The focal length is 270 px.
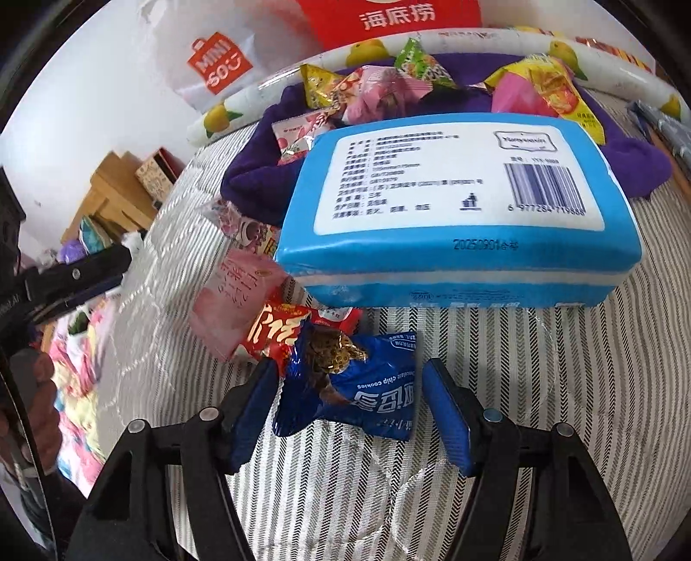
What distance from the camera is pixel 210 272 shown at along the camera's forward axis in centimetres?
21.2

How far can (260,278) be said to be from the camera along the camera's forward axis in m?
0.163

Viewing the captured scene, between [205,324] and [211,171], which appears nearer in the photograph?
[205,324]

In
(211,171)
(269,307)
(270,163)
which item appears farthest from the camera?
(211,171)

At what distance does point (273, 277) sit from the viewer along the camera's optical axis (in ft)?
0.542

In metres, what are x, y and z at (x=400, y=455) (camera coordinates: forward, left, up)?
(0.107, -0.024, -0.076)

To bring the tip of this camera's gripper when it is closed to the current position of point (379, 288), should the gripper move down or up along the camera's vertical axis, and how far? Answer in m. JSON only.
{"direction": "up", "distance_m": 0.039}

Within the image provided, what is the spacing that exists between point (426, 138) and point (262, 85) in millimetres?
315

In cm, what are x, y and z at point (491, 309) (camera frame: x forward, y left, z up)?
(12.1, -7.1, -0.8)

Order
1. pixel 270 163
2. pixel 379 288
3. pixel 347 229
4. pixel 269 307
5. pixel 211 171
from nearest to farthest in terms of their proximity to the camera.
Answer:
pixel 347 229
pixel 379 288
pixel 269 307
pixel 270 163
pixel 211 171

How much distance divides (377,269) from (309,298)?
2.79 inches

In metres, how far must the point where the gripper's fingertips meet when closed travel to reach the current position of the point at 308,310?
0.036

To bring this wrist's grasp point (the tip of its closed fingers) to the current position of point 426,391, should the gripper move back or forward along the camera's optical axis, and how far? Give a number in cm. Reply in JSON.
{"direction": "back", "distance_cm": 2.5}

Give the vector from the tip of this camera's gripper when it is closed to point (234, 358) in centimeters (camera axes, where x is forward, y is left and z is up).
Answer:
(3.1, 7.8, -0.6)

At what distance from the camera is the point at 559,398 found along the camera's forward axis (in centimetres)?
9.0

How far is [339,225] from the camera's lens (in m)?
0.098

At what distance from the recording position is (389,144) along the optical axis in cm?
10.7

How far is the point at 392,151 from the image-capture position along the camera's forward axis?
0.341 feet

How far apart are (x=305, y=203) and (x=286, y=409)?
0.087 metres

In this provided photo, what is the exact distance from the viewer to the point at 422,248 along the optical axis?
0.087 metres

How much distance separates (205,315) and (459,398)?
156 mm

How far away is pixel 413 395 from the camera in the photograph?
0.382 ft

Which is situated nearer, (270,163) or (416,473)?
(416,473)

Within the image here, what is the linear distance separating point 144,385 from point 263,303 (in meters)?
0.170

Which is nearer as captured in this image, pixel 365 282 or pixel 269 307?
pixel 365 282

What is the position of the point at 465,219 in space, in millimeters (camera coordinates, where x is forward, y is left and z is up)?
(80, -38, 25)

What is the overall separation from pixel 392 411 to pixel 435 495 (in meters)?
0.050
